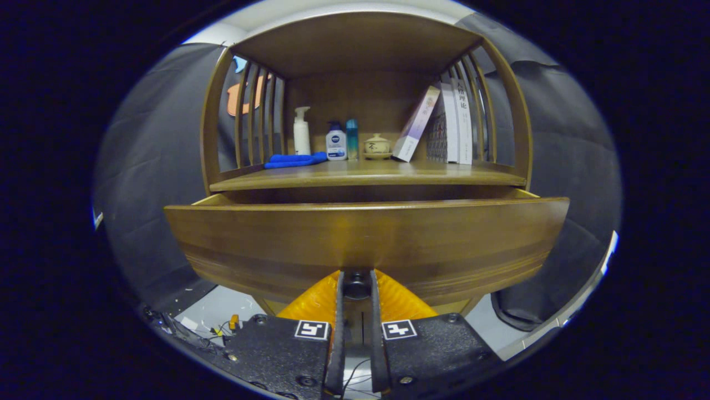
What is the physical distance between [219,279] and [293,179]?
19.9 centimetres

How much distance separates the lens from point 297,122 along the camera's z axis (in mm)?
448

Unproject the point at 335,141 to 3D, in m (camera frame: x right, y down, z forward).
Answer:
(-0.074, -0.208, 0.505)

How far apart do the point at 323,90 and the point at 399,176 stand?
496mm

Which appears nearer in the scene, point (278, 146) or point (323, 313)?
point (323, 313)

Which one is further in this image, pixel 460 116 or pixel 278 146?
pixel 278 146

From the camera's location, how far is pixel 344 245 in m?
0.129

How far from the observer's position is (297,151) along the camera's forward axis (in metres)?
0.474

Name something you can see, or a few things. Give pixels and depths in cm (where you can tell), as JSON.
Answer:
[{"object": "dark round knob", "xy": [357, 286], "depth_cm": 11.5}, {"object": "purple-and-white book", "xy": [417, 124], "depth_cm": 35.8}, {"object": "blue cloth", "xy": [295, 160], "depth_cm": 42.2}, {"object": "slim teal bottle", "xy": [351, 139], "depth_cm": 50.6}, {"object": "white pump bottle", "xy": [302, 131], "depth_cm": 45.8}, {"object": "drawer", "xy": [366, 240]}]

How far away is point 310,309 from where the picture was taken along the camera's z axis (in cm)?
8.2

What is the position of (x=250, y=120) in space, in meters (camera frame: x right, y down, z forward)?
(-0.271, -0.233, 0.333)

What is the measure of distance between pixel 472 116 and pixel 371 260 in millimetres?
428

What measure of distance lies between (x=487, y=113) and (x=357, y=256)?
394mm

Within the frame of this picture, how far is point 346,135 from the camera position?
0.508 m

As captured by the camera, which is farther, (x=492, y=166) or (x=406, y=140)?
(x=406, y=140)

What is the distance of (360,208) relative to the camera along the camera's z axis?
118 millimetres

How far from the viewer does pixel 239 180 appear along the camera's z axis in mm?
257

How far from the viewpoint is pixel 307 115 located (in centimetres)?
46.8
